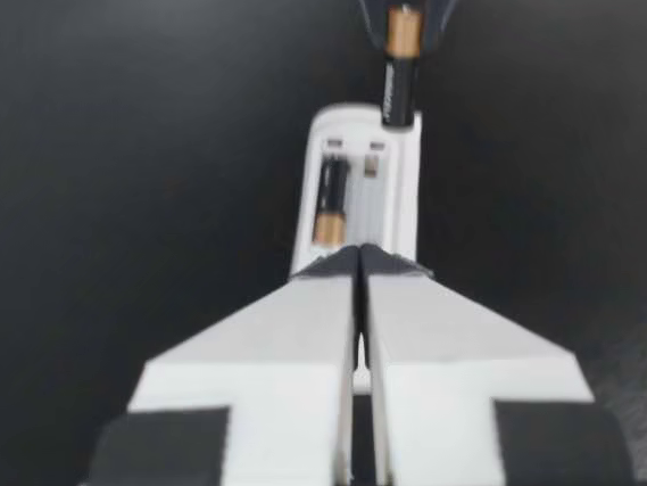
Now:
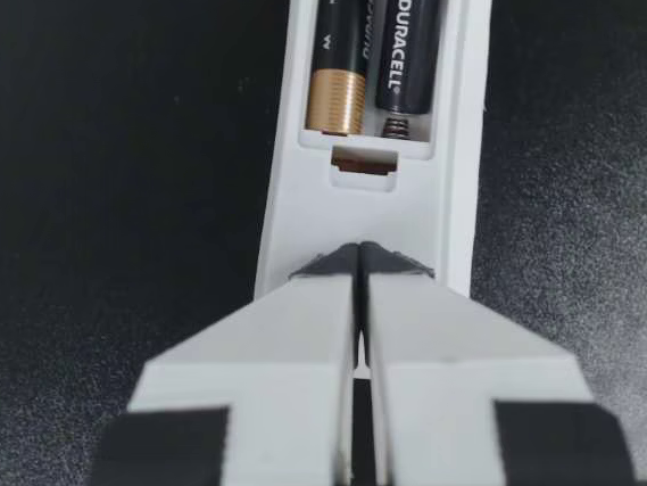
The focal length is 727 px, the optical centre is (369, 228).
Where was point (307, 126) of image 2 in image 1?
[313, 241]
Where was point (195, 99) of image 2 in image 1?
[245, 240]
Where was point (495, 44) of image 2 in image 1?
[421, 206]
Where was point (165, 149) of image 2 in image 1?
[227, 267]
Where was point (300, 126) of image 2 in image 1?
[309, 240]
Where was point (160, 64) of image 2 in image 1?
[226, 221]
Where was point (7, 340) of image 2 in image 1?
[121, 382]
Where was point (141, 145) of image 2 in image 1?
[212, 265]
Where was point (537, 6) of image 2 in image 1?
[445, 186]
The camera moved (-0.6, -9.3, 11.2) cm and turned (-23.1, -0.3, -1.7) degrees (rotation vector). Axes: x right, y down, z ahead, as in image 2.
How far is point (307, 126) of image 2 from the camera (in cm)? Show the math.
Same point in image 1: (313, 241)
Lens distortion: small
With the camera's turn undone = (313, 241) rotated by (23.1, 0.3, 1.7) degrees = (317, -69)
Parallax in y = -69 - 126 = -195 px
Pixels from centre = -69 - 228 = -297 px
Depth = (focal length · move down - pixels from centre · move ahead) / parallax = (727 · (-9.3) - (-297) · 11.2) / (-195) = (-6761.1 - (-3326.4)) / (-195) = -3434.7 / (-195) = 17.6 cm
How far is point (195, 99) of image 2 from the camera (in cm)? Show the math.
Same point in image 1: (245, 240)
Lens distortion: small
With the camera's turn undone = (245, 240) rotated by (23.1, 0.3, 1.7) degrees = (243, -72)
Parallax in y = -72 - 99 = -171 px
Pixels from centre = -72 - 228 = -300 px
Depth = (focal length · move down - pixels from centre · move ahead) / parallax = (727 · (-9.3) - (-300) · 11.2) / (-171) = (-6761.1 - (-3360)) / (-171) = -3401.1 / (-171) = 19.9 cm
